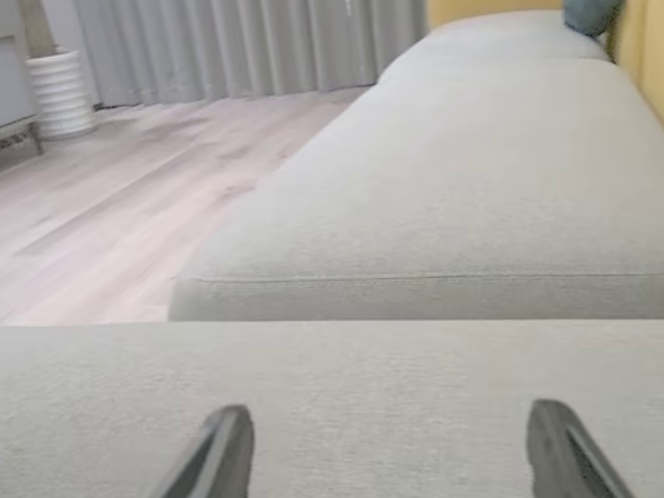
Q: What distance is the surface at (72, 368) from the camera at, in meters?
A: ~0.442 meters
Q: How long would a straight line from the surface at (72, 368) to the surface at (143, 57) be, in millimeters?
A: ~3952 millimeters
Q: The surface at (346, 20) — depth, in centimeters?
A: ~378.8 centimeters
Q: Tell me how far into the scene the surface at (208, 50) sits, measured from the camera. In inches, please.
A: ~158.0 inches
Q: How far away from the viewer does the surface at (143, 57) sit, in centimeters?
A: ~412.7 centimeters
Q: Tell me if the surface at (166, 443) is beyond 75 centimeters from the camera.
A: no
